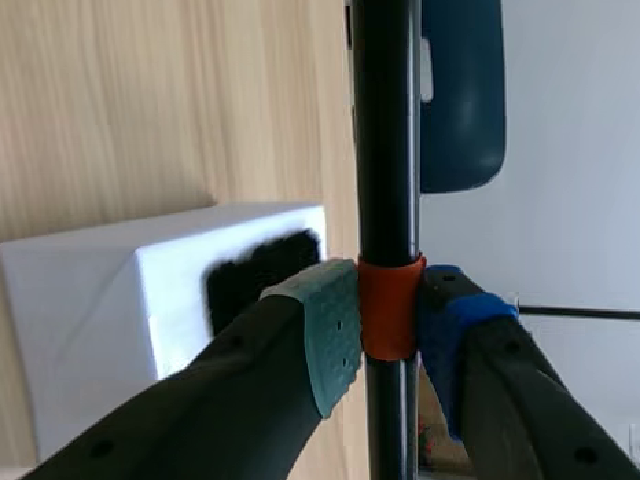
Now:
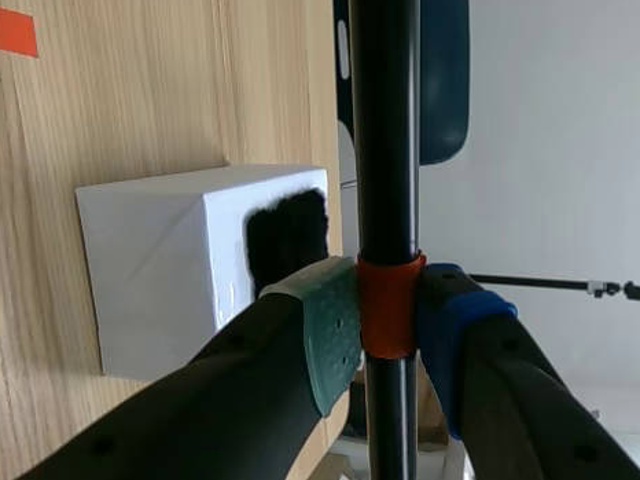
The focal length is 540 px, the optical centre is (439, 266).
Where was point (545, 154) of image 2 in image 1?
[591, 174]
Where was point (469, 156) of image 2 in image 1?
[510, 182]
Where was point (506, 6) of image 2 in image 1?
[542, 22]
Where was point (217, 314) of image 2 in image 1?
hidden
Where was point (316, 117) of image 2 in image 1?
[328, 146]
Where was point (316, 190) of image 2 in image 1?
[307, 232]
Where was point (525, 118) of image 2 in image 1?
[567, 138]
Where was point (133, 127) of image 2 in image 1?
[84, 166]
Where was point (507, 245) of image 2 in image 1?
[553, 271]
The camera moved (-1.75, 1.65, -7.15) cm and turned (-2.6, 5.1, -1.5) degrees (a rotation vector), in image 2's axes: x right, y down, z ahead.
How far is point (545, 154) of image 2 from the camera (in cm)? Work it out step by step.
Same point in image 1: (591, 174)
Lens distortion: small
Without the rotation = (591, 174) rotated by (2.6, -5.1, 1.5) degrees = (544, 154)
Disparity in x = 544 - 545 = -1 px, too small to triangulate
Estimated depth ≈ 152.0 cm
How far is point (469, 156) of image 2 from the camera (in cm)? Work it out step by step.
Same point in image 1: (510, 182)
Lens distortion: small
Without the rotation = (510, 182) rotated by (2.6, -5.1, 1.5) degrees = (464, 159)
Disparity in x = 464 - 469 = -5 px, too small to triangulate
Estimated depth ≈ 156.2 cm
